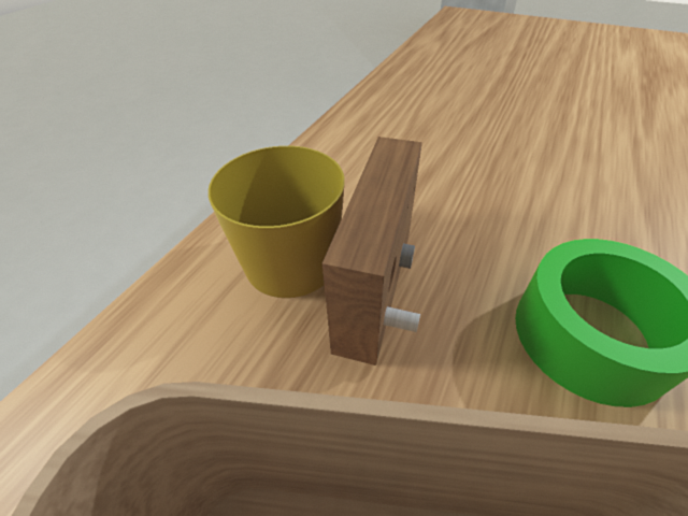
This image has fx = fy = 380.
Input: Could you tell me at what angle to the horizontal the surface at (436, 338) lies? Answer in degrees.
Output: around 0°
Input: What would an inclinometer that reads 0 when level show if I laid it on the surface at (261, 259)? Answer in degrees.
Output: around 84°
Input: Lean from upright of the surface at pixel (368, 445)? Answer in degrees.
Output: around 0°
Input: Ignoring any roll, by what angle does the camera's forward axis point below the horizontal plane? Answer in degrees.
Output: around 47°
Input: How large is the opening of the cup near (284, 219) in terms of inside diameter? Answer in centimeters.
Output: around 9.4cm
